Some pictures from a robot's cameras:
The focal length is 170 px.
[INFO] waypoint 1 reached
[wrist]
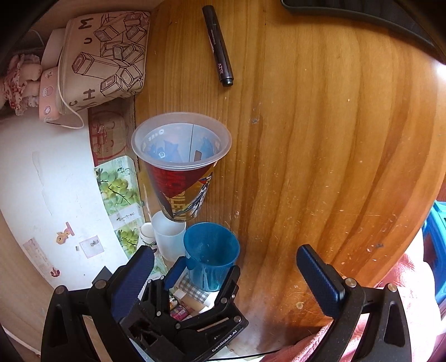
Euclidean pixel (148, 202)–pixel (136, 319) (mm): 354
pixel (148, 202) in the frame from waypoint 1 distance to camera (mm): 405
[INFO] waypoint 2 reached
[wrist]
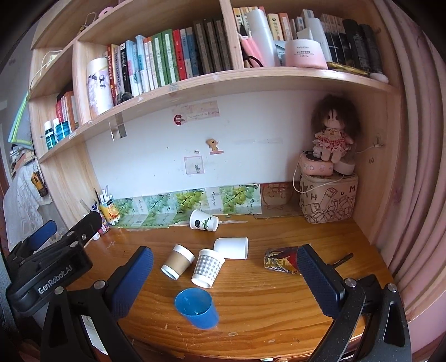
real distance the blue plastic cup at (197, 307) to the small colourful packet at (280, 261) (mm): 219
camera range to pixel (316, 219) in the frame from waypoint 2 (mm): 528
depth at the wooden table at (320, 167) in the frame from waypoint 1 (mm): 117
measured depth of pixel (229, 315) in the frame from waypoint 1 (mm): 137
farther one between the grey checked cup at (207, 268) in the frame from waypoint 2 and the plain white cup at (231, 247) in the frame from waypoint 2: plain white cup
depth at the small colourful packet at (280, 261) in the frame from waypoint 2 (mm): 373
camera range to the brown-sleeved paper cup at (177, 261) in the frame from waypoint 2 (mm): 423
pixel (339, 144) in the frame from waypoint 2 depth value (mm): 419
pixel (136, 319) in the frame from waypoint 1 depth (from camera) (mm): 85
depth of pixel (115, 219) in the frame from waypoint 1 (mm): 442
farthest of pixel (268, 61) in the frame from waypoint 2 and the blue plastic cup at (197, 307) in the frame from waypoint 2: blue plastic cup at (197, 307) in the frame from waypoint 2
